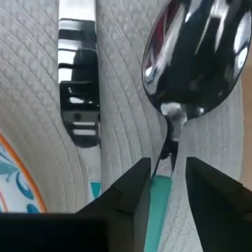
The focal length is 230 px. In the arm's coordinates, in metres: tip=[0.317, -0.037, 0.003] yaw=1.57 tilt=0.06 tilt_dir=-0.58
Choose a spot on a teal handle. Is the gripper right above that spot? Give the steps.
Teal handle: pixel (159, 196)
Going straight down, the gripper lands at: (167, 165)
Offset right in the picture ≈ -0.004 m
Offset up in the picture ≈ -0.016 m
Picture right, in the arm's axes = (cos(yaw), sin(yaw)) = (cos(1.57), sin(1.57)) = (0.001, 1.000)
Picture up, in the arm's axes = (-sin(yaw), cos(yaw)) = (-1.000, 0.001)
Move = offset right × picture right + offset up × picture up = -0.004 × (0.001, 1.000) + (-0.016) × (-1.000, 0.001) = (0.016, -0.004) m
Target = tip + move = (0.317, -0.037) + (0.016, -0.004) = (0.333, -0.041) m
Length of the move = √(0.016² + (-0.004)²) = 0.016 m
Lined up (within 0.02 m)? 0.016 < 0.02, so yes
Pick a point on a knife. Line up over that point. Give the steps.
Knife: pixel (76, 70)
Going straight down, the gripper lands at: (167, 165)
Offset right in the picture ≈ -0.040 m
Offset up in the picture ≈ 0.045 m
Picture right, in the arm's axes = (cos(yaw), sin(yaw)) = (cos(1.57), sin(1.57)) = (0.001, 1.000)
Picture up, in the arm's axes = (-sin(yaw), cos(yaw)) = (-1.000, 0.001)
Move = offset right × picture right + offset up × picture up = -0.040 × (0.001, 1.000) + 0.045 × (-1.000, 0.001) = (-0.045, -0.040) m
Target = tip + move = (0.317, -0.037) + (-0.045, -0.040) = (0.272, -0.077) m
Length of the move = √((-0.045)² + (-0.040)²) = 0.060 m
Lined up before the move (within 0.02 m)? 0.060 ≥ 0.02, so no
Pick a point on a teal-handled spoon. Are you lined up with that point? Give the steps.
Teal-handled spoon: pixel (197, 48)
Going straight down, the gripper lands at: (167, 165)
Offset right in the picture ≈ 0.008 m
Offset up in the picture ≈ 0.055 m
Picture right, in the arm's axes = (cos(yaw), sin(yaw)) = (cos(1.57), sin(1.57)) = (0.001, 1.000)
Picture up, in the arm's axes = (-sin(yaw), cos(yaw)) = (-1.000, 0.001)
Move = offset right × picture right + offset up × picture up = 0.008 × (0.001, 1.000) + 0.055 × (-1.000, 0.001) = (-0.055, 0.008) m
Target = tip + move = (0.317, -0.037) + (-0.055, 0.008) = (0.262, -0.029) m
Length of the move = √((-0.055)² + 0.008²) = 0.056 m
Lined up (within 0.02 m)? 0.056 ≥ 0.02, so no
